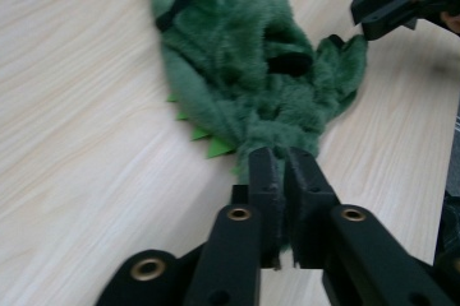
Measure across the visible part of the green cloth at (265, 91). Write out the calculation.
Real size: about 15.7 cm
Edge pixels: (173, 91), (355, 91)
Apparent size = 355 - 173 = 182 px
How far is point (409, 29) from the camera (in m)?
0.35
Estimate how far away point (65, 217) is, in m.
0.17
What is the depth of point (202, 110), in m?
0.21
